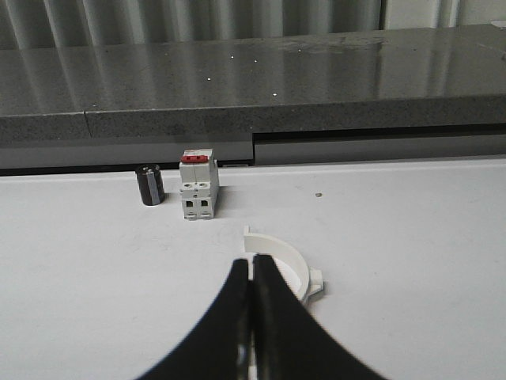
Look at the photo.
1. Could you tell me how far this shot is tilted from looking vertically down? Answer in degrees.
60°.
